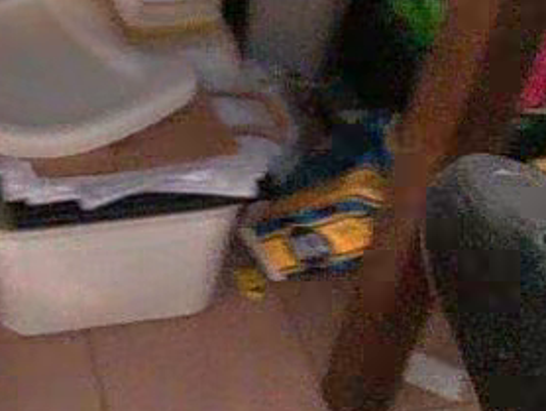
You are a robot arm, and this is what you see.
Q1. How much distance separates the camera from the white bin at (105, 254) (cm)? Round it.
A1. 99

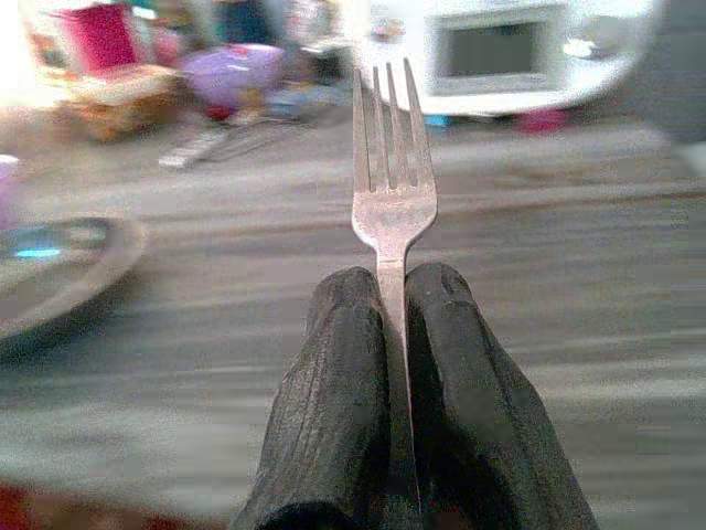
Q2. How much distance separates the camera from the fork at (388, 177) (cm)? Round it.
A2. 12

